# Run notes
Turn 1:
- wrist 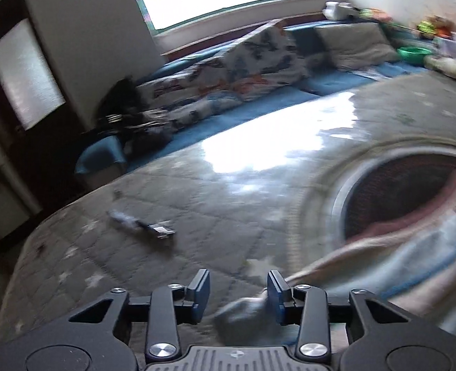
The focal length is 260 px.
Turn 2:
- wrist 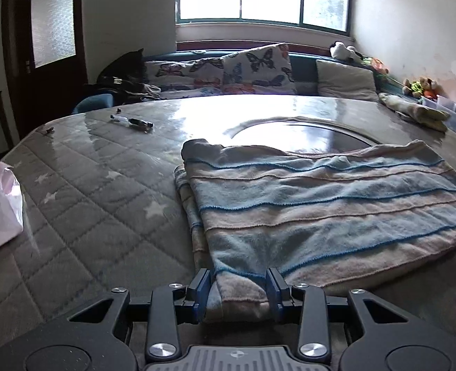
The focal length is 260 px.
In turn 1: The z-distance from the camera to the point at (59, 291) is 26 cm.
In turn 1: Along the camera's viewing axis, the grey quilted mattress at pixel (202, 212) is 29 cm out.
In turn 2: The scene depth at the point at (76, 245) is 20 cm.
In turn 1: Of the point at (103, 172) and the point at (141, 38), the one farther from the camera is the point at (141, 38).
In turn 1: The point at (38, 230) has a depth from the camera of 42 cm.
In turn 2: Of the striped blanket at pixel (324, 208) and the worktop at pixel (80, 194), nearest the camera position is the striped blanket.
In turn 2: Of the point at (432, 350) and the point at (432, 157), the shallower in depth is the point at (432, 350).
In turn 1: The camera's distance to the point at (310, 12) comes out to 222 cm.
